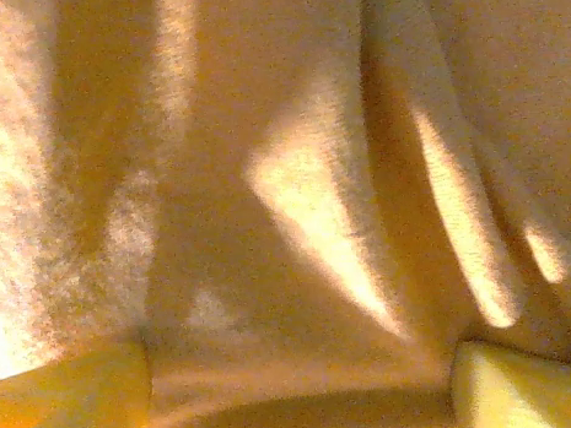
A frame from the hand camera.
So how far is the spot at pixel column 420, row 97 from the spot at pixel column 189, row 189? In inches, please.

roughly 1.7in

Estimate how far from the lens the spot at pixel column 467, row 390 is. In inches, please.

roughly 3.4in

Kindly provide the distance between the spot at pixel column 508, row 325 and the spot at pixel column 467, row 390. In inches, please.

roughly 0.6in

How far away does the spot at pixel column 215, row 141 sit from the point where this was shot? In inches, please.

roughly 3.3in

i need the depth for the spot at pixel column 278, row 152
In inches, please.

roughly 3.2in

